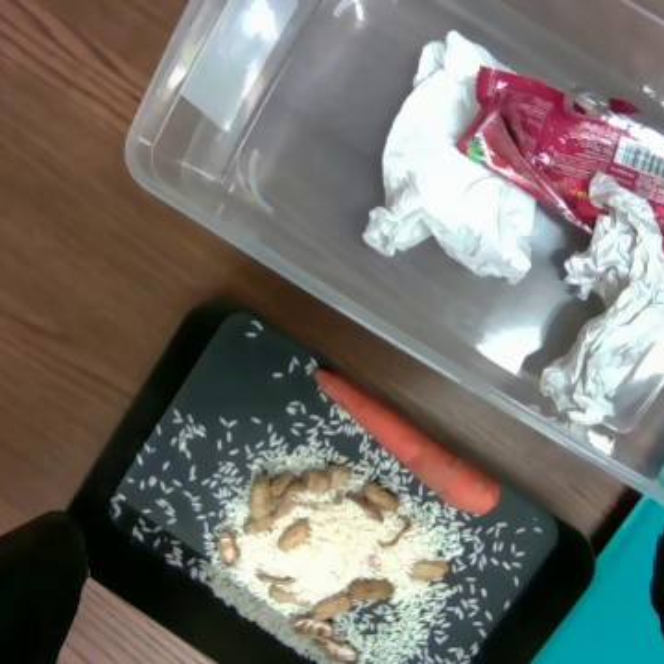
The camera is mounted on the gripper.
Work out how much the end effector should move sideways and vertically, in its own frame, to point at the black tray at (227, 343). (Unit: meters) 0.089 m left / 0.097 m down
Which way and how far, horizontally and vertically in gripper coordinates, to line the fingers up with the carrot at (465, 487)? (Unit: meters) 0.055 m right / 0.158 m down
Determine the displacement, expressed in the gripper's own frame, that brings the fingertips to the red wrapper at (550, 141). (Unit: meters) 0.093 m right / 0.026 m up / 0.251 m forward
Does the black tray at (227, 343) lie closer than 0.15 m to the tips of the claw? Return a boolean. False
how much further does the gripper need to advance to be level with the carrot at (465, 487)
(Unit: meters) About 0.200 m
